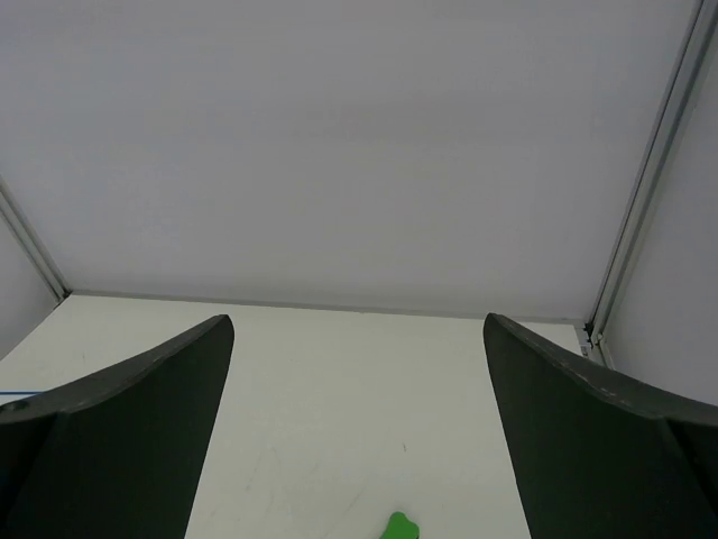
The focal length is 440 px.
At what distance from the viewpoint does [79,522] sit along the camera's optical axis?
0.074 meters

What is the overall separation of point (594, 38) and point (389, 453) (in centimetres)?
62.9

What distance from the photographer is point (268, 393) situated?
743mm

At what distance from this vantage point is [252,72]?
2.193 ft

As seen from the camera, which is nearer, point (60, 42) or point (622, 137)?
point (622, 137)

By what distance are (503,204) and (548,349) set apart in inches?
25.90

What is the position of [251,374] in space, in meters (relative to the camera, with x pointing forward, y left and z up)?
(0.781, 0.194, -0.177)

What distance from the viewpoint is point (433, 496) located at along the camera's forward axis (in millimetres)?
583

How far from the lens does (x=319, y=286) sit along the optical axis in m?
0.899

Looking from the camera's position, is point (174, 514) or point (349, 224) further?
point (349, 224)

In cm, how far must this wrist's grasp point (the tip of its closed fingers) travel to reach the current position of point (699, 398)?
57.5

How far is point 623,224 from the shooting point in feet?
2.300

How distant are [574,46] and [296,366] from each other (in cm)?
64.9

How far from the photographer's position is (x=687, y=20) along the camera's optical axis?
0.536 meters

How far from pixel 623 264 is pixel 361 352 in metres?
0.472

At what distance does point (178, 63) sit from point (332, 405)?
59.6 cm

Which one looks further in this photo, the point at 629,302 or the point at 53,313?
the point at 53,313

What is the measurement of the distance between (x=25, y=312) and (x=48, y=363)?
216 millimetres

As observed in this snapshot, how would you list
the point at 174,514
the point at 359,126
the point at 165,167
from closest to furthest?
1. the point at 174,514
2. the point at 359,126
3. the point at 165,167

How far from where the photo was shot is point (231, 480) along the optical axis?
62.5 centimetres

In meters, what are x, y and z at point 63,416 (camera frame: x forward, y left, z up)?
(0.069, 0.048, -0.022)

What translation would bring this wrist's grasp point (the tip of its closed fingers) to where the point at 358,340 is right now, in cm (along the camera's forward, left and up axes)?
(67.7, 0.2, -10.5)

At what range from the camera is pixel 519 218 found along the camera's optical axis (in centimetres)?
73.2

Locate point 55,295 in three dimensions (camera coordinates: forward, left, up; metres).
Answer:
(1.049, 0.738, -0.049)

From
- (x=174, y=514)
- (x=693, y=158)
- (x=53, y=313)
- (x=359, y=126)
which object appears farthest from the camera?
(x=53, y=313)

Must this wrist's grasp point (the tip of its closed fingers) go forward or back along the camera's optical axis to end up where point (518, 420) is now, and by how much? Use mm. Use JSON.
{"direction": "back", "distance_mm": 31}

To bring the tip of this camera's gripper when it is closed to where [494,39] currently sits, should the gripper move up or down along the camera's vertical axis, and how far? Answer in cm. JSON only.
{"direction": "up", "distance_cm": 33.5}
